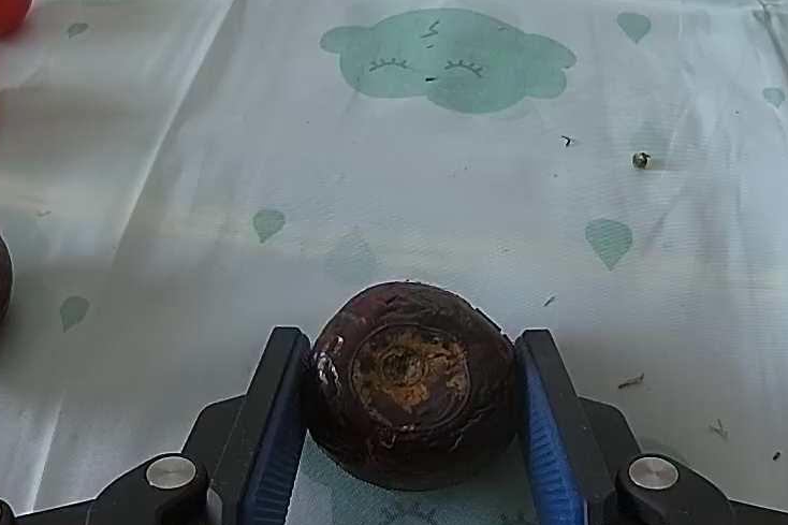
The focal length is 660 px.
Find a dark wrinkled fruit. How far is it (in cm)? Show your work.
Location: (412, 395)
Edges: (337, 315), (486, 464)
Apparent span = sqrt((486 - 337)^2 + (464 - 315)^2) = 211 px
Actual span ≈ 3.6 cm
Distance from the camera = focal length * actual span / apparent span = 660 * 3.6 / 211 = 11.3 cm
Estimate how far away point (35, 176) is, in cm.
15.9
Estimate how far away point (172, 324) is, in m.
0.13
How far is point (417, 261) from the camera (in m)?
0.14
